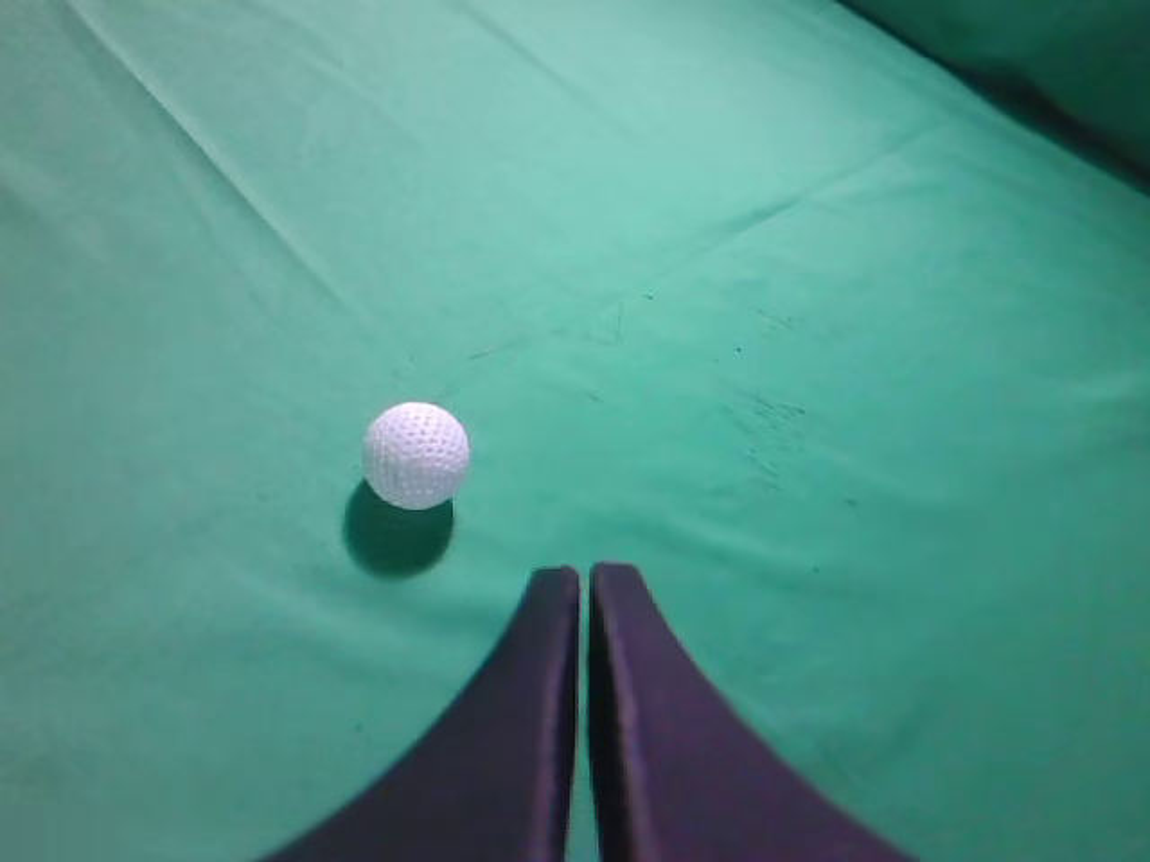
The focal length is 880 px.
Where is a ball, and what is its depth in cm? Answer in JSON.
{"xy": [417, 449], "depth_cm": 31.2}
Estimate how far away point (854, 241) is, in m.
0.526
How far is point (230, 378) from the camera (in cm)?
35.5
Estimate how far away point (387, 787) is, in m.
0.069
